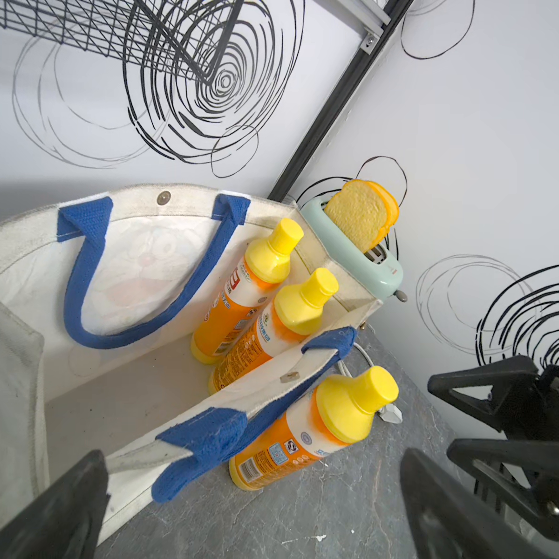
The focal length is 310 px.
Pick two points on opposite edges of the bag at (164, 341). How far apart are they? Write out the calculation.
Actual size ≈ 19.7 cm
Endpoints: (129, 187), (196, 476)
Size in the image = √((196 − 129)² + (476 − 187)²) = 297 px
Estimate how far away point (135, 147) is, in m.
0.493
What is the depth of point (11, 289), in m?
0.197
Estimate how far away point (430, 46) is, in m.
0.584
